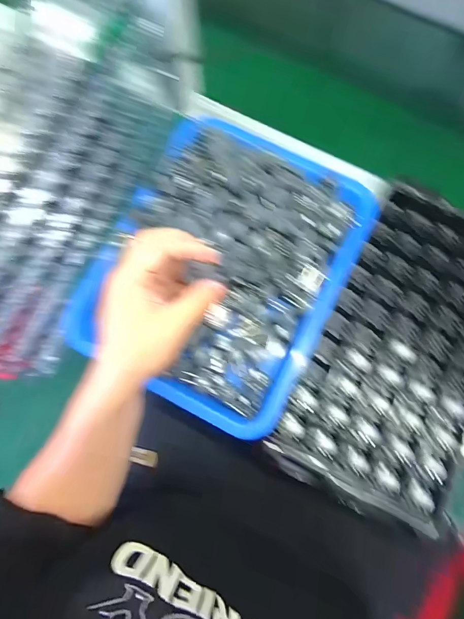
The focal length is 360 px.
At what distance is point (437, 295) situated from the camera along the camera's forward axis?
1.423 ft

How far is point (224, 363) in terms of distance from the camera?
0.417 meters

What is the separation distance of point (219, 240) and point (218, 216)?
27mm

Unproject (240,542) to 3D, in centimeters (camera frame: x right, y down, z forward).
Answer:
(1.0, 27.1, 42.0)

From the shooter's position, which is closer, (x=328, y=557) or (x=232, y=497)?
(x=328, y=557)

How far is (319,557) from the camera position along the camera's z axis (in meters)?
0.389

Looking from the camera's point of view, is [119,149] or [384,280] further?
[384,280]

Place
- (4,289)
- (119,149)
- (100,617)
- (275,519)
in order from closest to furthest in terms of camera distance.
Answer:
1. (100,617)
2. (4,289)
3. (119,149)
4. (275,519)

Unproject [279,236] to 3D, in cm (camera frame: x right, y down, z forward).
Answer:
(5.3, -8.2, 40.6)

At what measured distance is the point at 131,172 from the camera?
40.4 centimetres

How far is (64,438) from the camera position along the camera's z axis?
1.086 ft

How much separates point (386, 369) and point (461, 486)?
0.495 feet

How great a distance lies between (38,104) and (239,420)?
34.6cm

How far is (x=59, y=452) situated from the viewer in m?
0.333

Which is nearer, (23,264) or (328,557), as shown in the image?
(23,264)

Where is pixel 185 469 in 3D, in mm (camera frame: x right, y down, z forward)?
(-59, 204, 461)

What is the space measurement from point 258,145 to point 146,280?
0.831 feet

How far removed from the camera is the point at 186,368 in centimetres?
40.0

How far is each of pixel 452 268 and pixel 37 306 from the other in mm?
475

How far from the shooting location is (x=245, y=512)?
1.421 ft

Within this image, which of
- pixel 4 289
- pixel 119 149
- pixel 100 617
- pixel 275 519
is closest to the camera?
pixel 100 617

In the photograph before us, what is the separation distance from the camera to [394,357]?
408 mm

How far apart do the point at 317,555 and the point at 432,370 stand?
0.788 ft
